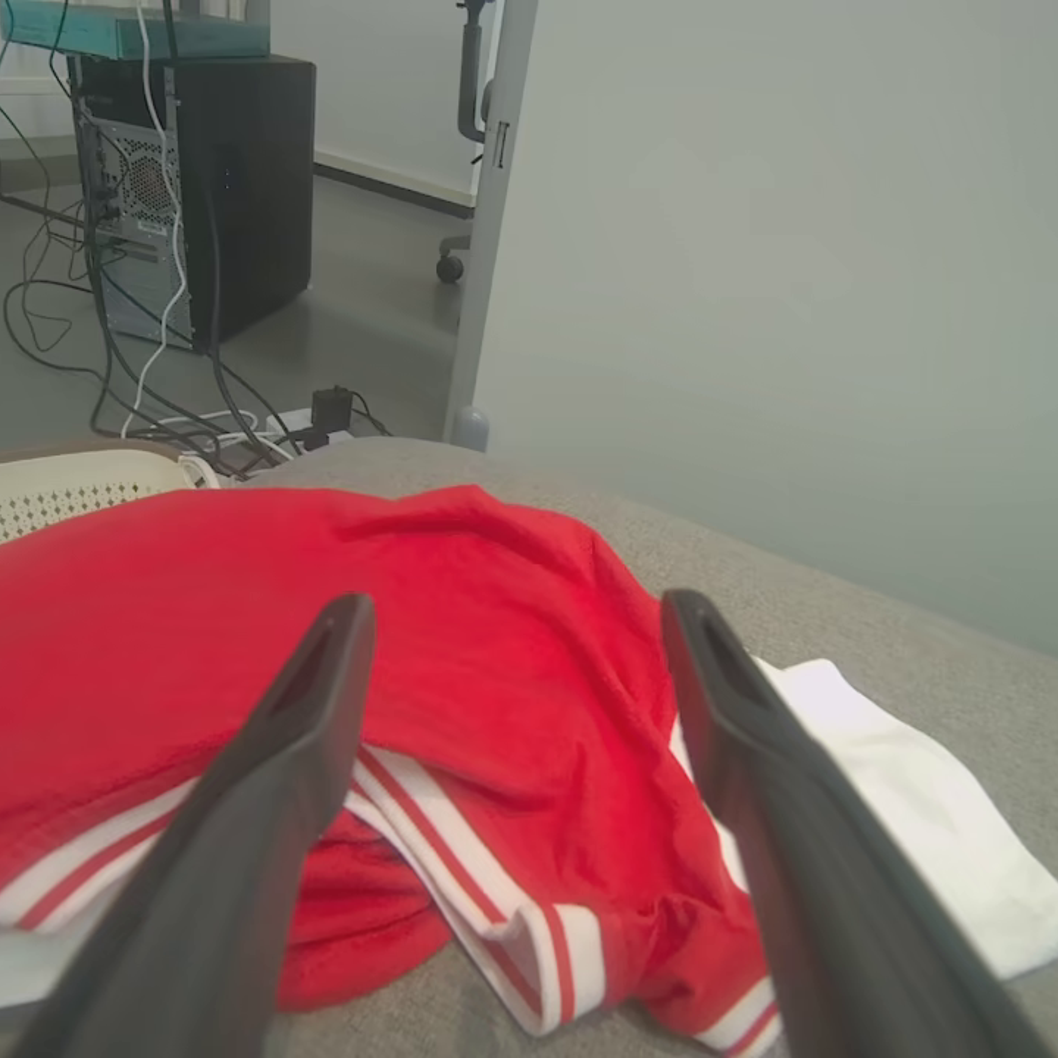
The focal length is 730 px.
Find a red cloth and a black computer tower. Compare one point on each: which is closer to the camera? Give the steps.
Red cloth: pixel (50, 692), depth ~ 16.2 cm
Black computer tower: pixel (240, 100), depth ~ 118.1 cm
Comparison: 16.2 < 118.1
Answer: red cloth
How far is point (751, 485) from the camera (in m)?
0.660
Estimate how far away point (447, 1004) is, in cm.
17.0
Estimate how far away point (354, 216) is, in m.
2.351
